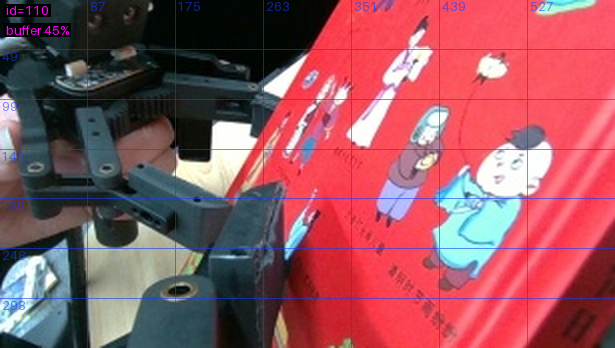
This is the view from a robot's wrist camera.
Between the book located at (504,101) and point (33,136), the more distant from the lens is point (33,136).
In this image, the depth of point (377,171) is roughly 3 inches.
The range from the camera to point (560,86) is 2 inches.
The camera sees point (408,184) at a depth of 3 inches.
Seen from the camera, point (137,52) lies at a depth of 9 inches.
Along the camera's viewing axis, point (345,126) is 5 inches out.
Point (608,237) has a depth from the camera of 2 inches.
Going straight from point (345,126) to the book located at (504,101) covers 2 inches.
